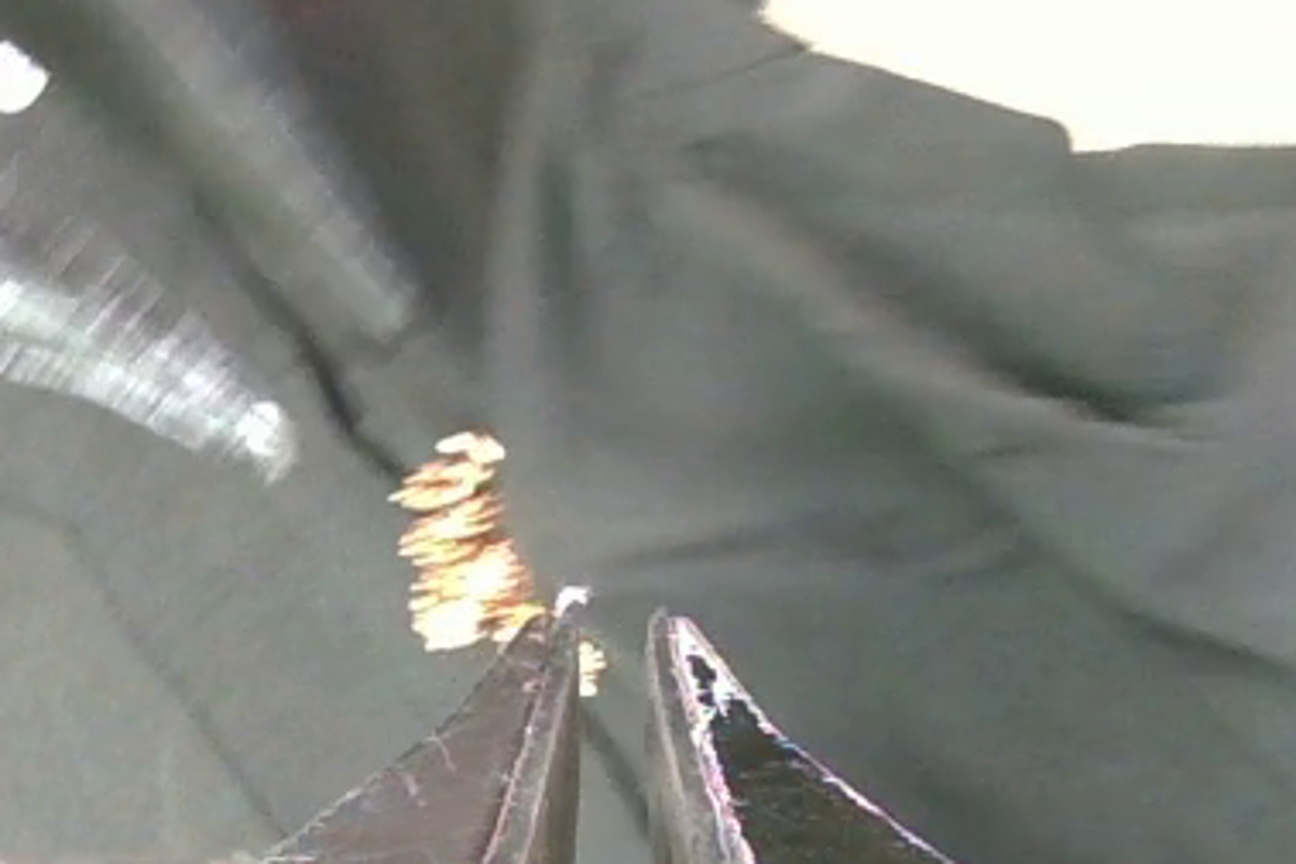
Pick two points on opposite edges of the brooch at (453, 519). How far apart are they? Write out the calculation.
Actual size ≈ 3.5 cm
Edge pixels: (435, 446), (484, 642)
Size in pixels = √((484 − 435)² + (642 − 446)²) = 202 px
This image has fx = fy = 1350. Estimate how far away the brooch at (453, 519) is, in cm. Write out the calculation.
Distance from the camera = focal length × actual size ÷ size in pixels = 1350 × 3.5 ÷ 202 = 23.4 cm
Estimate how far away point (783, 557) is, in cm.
21.4
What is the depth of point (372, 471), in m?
0.24
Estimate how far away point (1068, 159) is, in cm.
19.8
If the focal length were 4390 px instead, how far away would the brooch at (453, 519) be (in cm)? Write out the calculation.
Distance from the camera = focal length × actual size ÷ size in pixels = 4390 × 3.5 ÷ 202 = 76.1 cm
